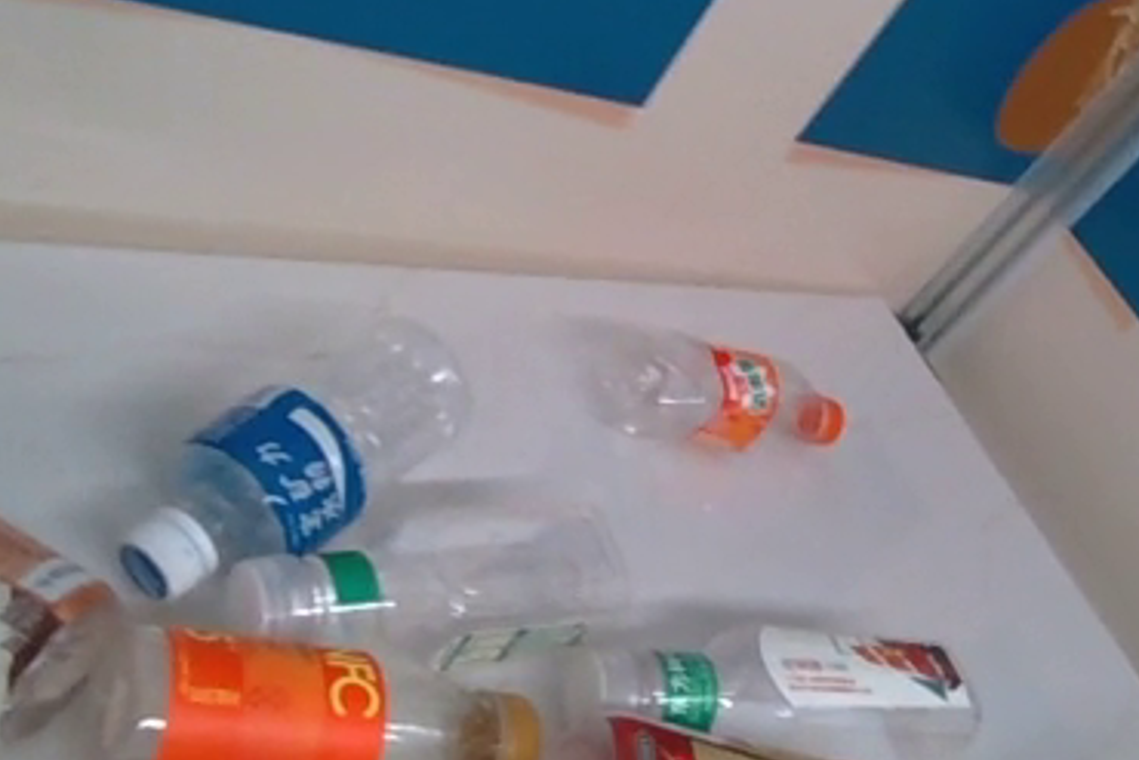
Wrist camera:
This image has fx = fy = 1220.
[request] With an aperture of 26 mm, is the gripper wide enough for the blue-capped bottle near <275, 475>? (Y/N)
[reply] N
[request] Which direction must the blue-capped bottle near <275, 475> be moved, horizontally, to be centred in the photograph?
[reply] right
